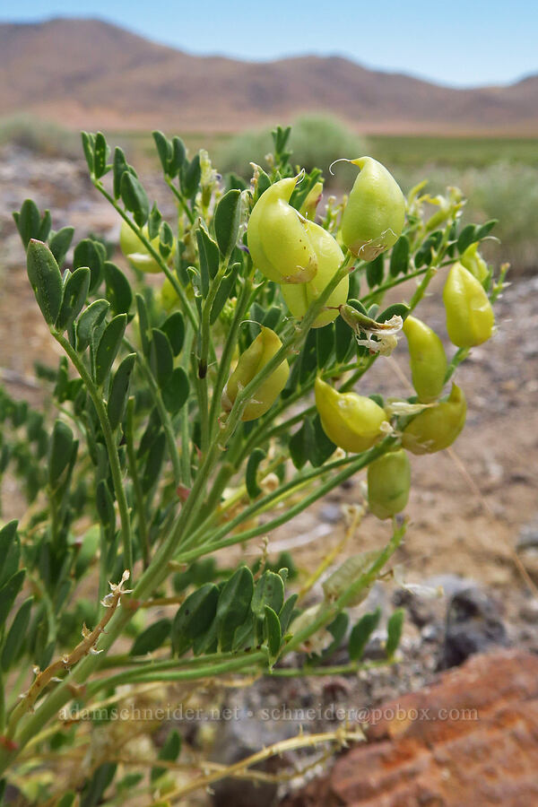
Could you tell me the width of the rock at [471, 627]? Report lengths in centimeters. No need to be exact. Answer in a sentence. The rock at [471, 627] is approximately 3 centimeters in width.
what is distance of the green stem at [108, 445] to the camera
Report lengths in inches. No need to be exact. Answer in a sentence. From the lens, the green stem at [108, 445] is about 9 inches away.
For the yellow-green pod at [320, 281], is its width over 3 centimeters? No.
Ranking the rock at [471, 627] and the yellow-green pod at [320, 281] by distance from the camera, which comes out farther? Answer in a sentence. Of the pair the rock at [471, 627] and the yellow-green pod at [320, 281], the one farther out is the rock.
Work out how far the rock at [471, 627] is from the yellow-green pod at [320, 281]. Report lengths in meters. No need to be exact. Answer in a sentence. Going straight from the rock at [471, 627] to the yellow-green pod at [320, 281] covers 0.21 meters.
